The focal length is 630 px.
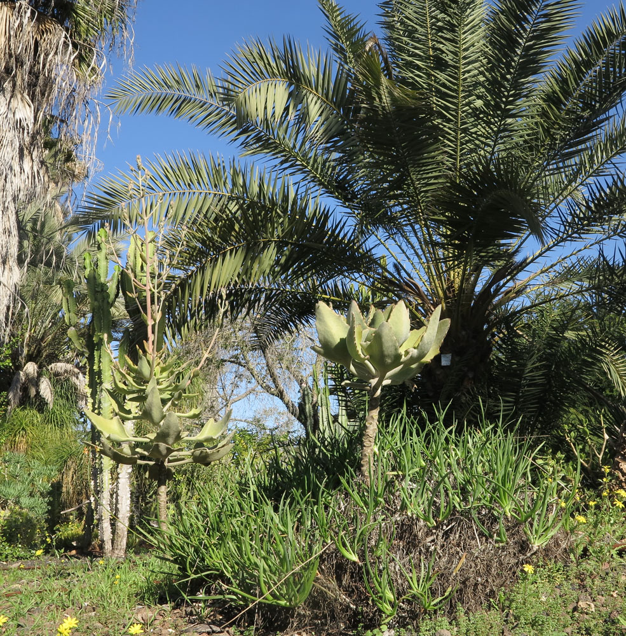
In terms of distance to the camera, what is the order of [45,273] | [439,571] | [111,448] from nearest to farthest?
[439,571], [111,448], [45,273]

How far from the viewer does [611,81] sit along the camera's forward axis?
513 cm

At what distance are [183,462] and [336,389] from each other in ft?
7.71

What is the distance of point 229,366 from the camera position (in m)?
14.6

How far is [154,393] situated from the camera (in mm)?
4410

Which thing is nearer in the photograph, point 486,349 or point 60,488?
point 486,349

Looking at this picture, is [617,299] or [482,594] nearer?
[482,594]

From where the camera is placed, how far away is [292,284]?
6.62 m

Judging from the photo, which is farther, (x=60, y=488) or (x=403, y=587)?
(x=60, y=488)

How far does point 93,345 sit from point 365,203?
320 centimetres

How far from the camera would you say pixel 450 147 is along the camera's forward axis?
5.70m

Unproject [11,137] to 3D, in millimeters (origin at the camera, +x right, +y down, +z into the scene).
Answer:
(-3750, -2243, 7781)

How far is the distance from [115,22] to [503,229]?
684cm

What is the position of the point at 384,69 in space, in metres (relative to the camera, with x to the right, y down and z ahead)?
(0.69, -2.39, 6.03)

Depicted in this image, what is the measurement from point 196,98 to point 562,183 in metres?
3.66

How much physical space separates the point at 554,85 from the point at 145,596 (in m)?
5.17

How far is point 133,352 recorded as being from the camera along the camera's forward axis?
7238 millimetres

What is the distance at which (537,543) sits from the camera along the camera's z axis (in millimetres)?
3314

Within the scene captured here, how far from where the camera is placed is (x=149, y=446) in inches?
188

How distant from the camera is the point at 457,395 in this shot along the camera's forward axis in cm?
584

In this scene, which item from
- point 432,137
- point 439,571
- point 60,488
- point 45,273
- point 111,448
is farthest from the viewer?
point 45,273

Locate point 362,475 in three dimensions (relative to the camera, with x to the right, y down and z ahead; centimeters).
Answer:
(28, 89, 352)

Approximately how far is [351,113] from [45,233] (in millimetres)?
9144
